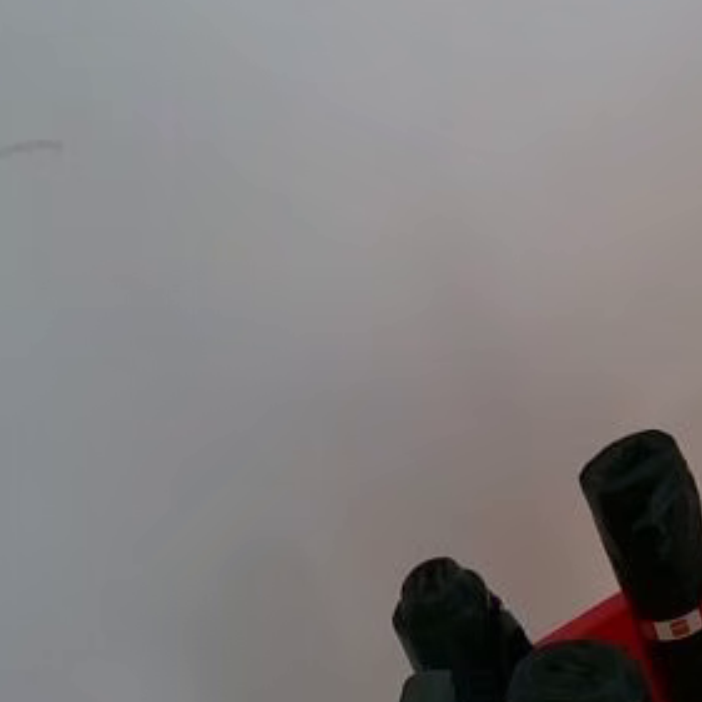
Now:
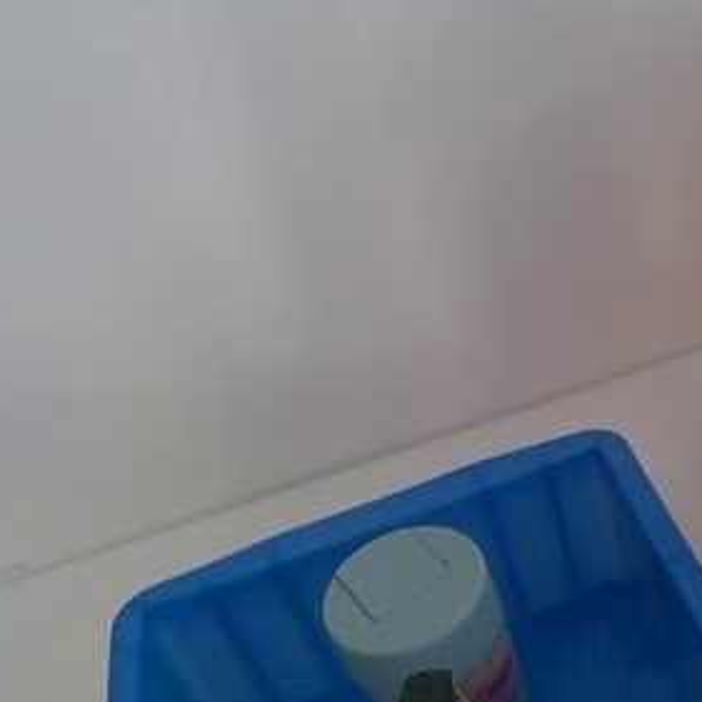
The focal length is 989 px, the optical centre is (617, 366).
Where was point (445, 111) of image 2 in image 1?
[141, 573]
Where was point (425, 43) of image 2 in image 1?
[114, 525]
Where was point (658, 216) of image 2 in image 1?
[358, 615]
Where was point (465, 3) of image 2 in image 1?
[144, 488]
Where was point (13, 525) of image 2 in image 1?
out of view
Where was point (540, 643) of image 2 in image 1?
out of view
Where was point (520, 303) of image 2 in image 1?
out of view
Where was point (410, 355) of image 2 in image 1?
out of view
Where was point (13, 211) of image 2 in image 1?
out of view
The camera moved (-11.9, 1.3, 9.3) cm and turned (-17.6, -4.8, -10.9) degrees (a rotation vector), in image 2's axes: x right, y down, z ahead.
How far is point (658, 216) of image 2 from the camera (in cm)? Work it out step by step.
In image 1: (358, 615)
Lens distortion: small
Corrected for the turn = (358, 615) rotated by (17.6, 4.8, 10.9) degrees = (437, 263)
Disparity in x = 437 − 658 = -221 px
Pixels from centre = 437 − 617 = -180 px
Depth = (focal length × move right − pixels from centre × move ahead) ÷ disparity = (989 × (-11.9) − (-180) × 9.3) ÷ (-221) = (-11769.1 − (-1674)) ÷ (-221) = -10095.1 ÷ (-221) = 45.7 cm
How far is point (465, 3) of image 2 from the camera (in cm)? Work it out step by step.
In image 1: (144, 488)
Lens distortion: small
Corrected for the turn = (144, 488) rotated by (17.6, 4.8, 10.9) degrees = (247, 101)
Disparity in x = 247 − 465 = -218 px
Pixels from centre = 247 − 617 = -370 px
Depth = (focal length × move right − pixels from centre × move ahead) ÷ disparity = (989 × (-11.9) − (-370) × 9.3) ÷ (-218) = (-11769.1 − (-3441)) ÷ (-218) = -8328.1 ÷ (-218) = 38.2 cm
